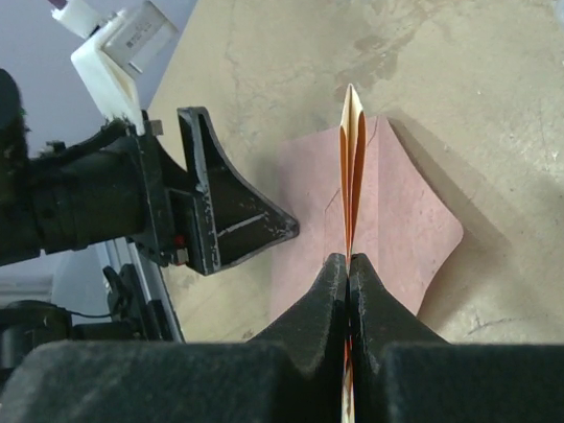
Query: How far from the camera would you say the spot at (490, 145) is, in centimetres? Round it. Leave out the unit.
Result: 23
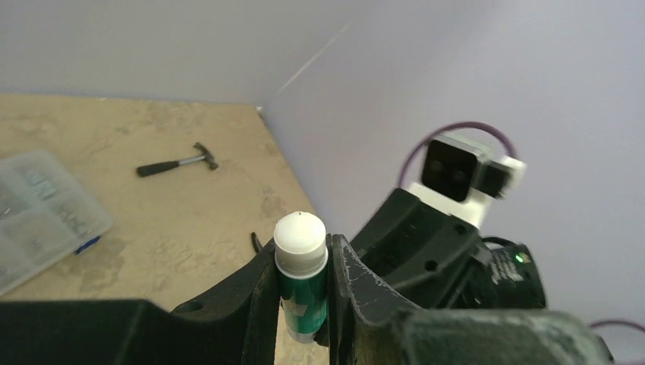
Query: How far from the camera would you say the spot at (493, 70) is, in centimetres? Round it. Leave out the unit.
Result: 67
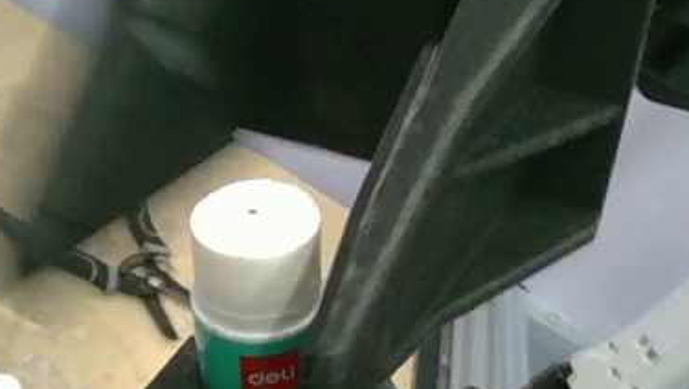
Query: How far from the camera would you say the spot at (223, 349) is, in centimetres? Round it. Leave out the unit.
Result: 11
